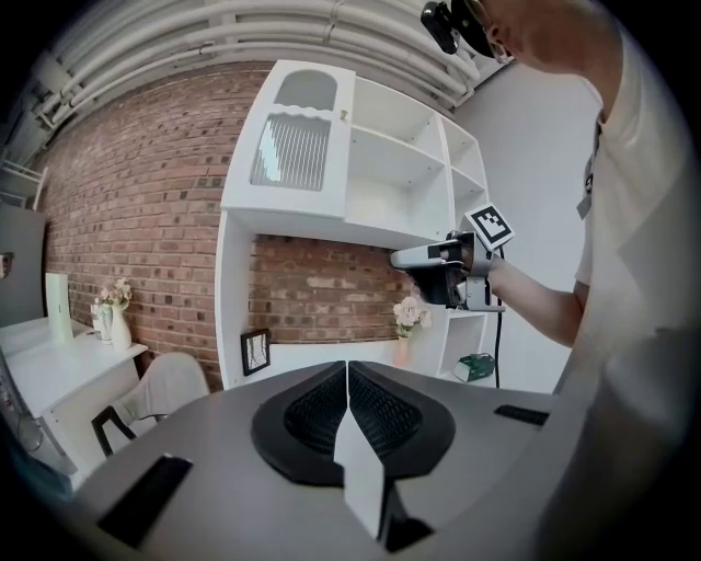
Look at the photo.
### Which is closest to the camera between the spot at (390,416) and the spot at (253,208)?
spot at (390,416)

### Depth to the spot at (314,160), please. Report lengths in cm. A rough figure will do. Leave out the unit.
36

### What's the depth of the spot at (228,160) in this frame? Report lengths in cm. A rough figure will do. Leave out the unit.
55

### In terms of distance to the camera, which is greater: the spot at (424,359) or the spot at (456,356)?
spot at (456,356)

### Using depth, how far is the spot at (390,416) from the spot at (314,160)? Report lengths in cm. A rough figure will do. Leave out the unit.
49

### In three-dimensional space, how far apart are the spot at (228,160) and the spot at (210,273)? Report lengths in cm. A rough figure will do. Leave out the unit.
51

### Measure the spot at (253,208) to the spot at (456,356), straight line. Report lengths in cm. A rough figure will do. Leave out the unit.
102

